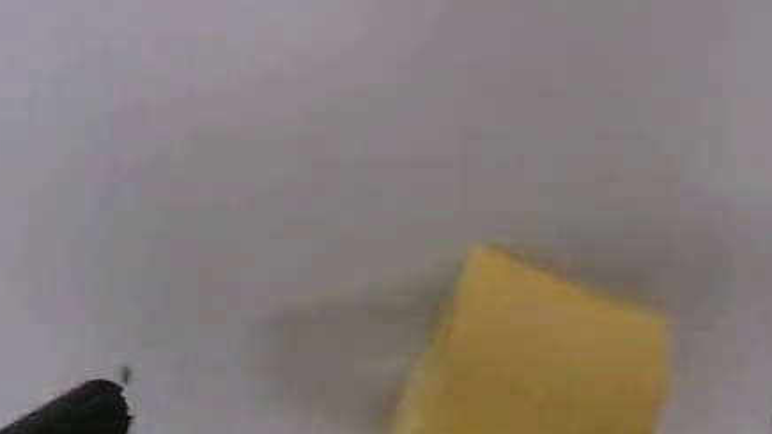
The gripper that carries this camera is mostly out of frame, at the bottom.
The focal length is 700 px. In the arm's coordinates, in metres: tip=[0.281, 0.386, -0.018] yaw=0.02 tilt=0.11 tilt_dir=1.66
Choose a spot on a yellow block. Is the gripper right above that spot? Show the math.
Yellow block: pixel (549, 367)
Going straight down, the gripper lands at: (460, 417)
Gap right in the image: about 0.012 m
Gap up in the image: about 0.008 m
Image right, in the arm's axes = (cos(yaw), sin(yaw)) = (cos(0.02), sin(0.02)) = (1.000, 0.020)
Image up, in the arm's axes = (-sin(yaw), cos(yaw)) = (-0.020, 1.000)
Move = gap right * image right + gap up * image up = 0.012 * (1.000, 0.020) + 0.008 * (-0.020, 1.000) = (0.012, 0.008) m
New position = tip + move = (0.281, 0.386) + (0.012, 0.008) = (0.293, 0.394) m
Distance to move = sqrt(0.012^2 + 0.008^2) = 0.014 m
Lined up (within 0.02 m)? 0.014 < 0.02, so yes
